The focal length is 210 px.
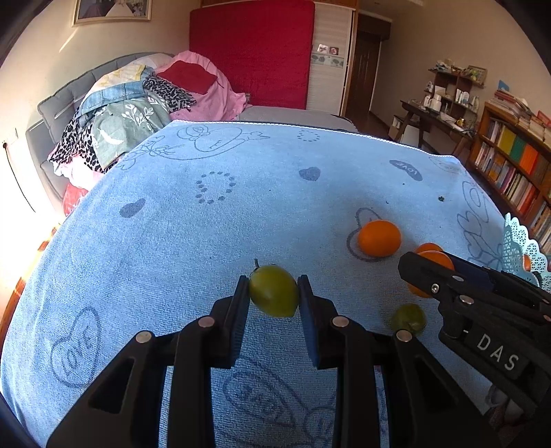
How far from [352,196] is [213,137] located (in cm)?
26.2

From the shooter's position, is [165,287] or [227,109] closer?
[165,287]

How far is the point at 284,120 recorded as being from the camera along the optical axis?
5.296 feet

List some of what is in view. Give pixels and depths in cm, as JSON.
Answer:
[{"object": "green tomato", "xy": [274, 291], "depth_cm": 10.7}]

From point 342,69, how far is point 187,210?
343.1 centimetres

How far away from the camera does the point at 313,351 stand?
0.072m

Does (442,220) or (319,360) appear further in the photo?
(442,220)

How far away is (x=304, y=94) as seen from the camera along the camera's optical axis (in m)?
2.496

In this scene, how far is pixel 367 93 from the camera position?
4.133 metres

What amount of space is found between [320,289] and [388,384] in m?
0.110

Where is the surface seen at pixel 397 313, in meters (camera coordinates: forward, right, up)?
(0.131, 0.094, -0.065)

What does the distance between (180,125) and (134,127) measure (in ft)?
1.524

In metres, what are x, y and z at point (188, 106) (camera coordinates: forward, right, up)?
(0.986, -0.476, 0.682)

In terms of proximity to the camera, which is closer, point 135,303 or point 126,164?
point 135,303

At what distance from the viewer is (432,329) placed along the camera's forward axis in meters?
0.132

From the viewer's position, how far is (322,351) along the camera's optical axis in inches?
2.64

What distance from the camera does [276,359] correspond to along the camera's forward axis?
123 mm

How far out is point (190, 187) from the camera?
0.809 ft
